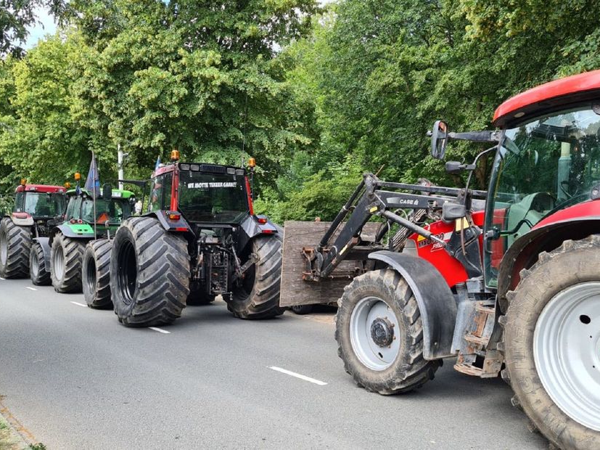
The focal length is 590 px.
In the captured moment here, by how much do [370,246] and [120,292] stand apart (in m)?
4.05

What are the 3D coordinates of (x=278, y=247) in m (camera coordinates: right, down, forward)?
(-0.33, 0.36, 9.31)

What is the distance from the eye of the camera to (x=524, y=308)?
3868 mm

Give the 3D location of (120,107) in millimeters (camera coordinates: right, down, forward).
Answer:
(-4664, -3041, 15511)

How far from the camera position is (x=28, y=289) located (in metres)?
13.9

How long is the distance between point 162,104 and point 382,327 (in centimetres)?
1096

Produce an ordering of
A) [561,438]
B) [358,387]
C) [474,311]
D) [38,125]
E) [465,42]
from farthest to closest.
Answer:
[38,125] → [465,42] → [358,387] → [474,311] → [561,438]

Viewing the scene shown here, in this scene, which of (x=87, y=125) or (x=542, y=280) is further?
(x=87, y=125)

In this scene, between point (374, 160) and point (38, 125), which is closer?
point (374, 160)

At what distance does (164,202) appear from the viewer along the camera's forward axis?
972 cm

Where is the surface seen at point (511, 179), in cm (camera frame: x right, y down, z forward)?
(165, -35, 457)

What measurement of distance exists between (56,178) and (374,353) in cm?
2524

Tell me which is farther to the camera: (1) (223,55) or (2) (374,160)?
(2) (374,160)

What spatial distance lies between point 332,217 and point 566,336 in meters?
14.2

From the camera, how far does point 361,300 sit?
219 inches

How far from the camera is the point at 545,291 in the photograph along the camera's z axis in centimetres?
375

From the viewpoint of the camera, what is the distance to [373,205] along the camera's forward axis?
6531mm

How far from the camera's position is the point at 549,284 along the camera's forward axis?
3.72 m

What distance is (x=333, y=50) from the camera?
19177 mm

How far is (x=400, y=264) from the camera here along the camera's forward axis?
17.2ft

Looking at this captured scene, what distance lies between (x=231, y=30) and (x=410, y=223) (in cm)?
1144

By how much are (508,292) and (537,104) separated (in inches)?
54.8

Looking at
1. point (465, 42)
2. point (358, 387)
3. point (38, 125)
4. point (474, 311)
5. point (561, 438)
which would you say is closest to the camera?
point (561, 438)
